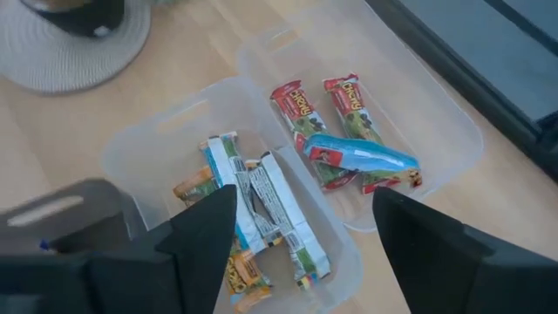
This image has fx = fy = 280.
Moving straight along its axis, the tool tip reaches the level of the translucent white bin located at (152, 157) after 7.1 in.
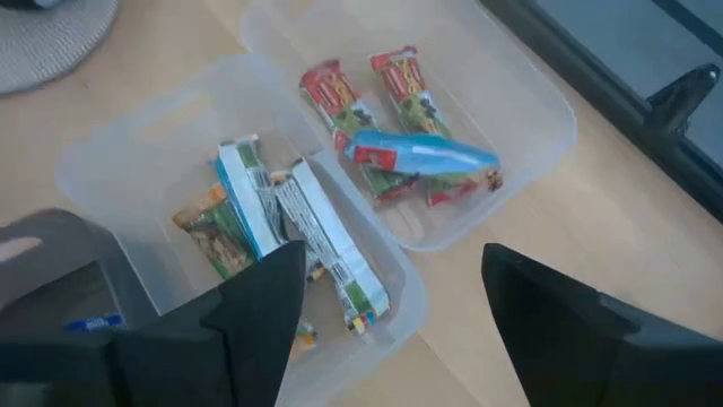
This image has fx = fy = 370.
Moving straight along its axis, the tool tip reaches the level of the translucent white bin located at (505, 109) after 8.8 in.
